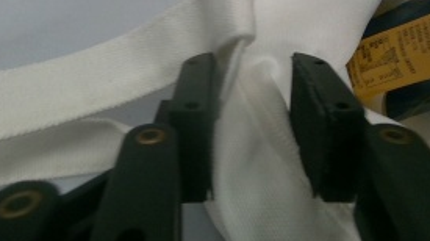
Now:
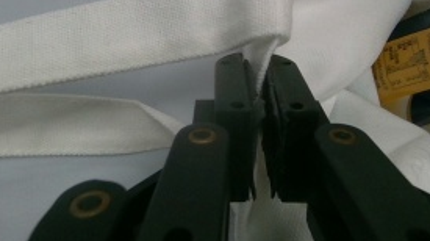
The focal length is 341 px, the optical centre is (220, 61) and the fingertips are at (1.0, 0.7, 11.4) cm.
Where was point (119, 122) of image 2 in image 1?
[91, 140]
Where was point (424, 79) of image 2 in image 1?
[396, 76]
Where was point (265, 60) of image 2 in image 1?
[231, 61]
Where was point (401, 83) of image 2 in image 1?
[374, 81]
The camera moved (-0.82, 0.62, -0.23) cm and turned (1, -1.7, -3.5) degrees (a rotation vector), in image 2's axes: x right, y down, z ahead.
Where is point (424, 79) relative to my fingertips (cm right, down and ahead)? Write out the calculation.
In image 1: (396, 76)
Lens distortion: small
Without the rotation = (396, 76) rotated by (-1, 1.7, 3.5) degrees = (408, 93)
Disparity in x = 408 − 424 = -16 px
Pixels from centre = 408 − 220 = 188 px
Depth = (focal length × move right − pixels from centre × move ahead) ÷ disparity = (341 × (-0.82) − 188 × (-0.23)) ÷ (-16) = (-279.62 − (-43.24)) ÷ (-16) = -236.38 ÷ (-16) = 14.8 cm
Right of the camera = (x − centre x) × depth ÷ focal length = (424 − 220) × 14.8 ÷ 341 = 8.9 cm
Down from the camera = (y − centre y) × depth ÷ focal length = (79 − 61) × 14.8 ÷ 341 = 0.8 cm
From the fingertips = (right, down, depth) − fingertips = (8.9, 0.8, 14.8) − (1.0, 0.7, 11.4) = (7.9, 0.1, 3.4) cm
If I closed now, would that point be between the fingertips? no
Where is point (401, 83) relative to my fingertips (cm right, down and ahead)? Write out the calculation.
In image 1: (374, 81)
Lens distortion: small
Without the rotation = (374, 81) rotated by (-1, 1.7, 3.5) degrees = (385, 97)
Disparity in x = 385 − 401 = -16 px
Pixels from centre = 385 − 220 = 165 px
Depth = (focal length × move right − pixels from centre × move ahead) ÷ disparity = (341 × (-0.82) − 165 × (-0.23)) ÷ (-16) = (-279.62 − (-37.95)) ÷ (-16) = -241.67 ÷ (-16) = 15.1 cm
Right of the camera = (x − centre x) × depth ÷ focal length = (401 − 220) × 15.1 ÷ 341 = 8.0 cm
Down from the camera = (y − centre y) × depth ÷ focal length = (83 − 61) × 15.1 ÷ 341 = 1.0 cm
From the fingertips = (right, down, depth) − fingertips = (8.0, 1.0, 15.1) − (1.0, 0.7, 11.4) = (7.0, 0.3, 3.7) cm
If I closed now, would that point be between the fingertips? no
